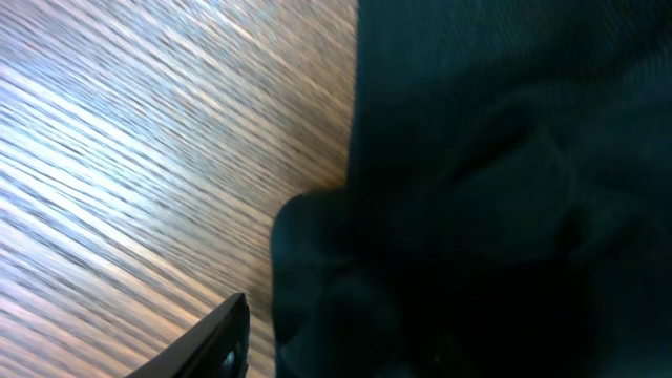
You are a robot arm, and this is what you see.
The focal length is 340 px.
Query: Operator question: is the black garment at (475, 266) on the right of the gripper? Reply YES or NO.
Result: YES.
